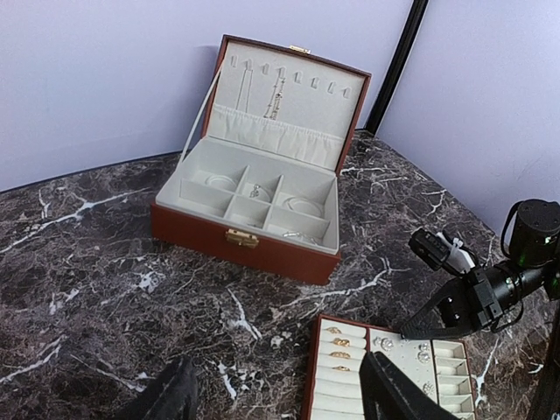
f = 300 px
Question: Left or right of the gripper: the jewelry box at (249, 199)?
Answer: left

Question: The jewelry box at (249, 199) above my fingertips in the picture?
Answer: yes

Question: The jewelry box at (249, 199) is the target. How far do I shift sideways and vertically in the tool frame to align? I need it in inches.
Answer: left: 1.4 inches, then down: 2.5 inches

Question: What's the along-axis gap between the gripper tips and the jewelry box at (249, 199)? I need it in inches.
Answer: around 12.6 inches

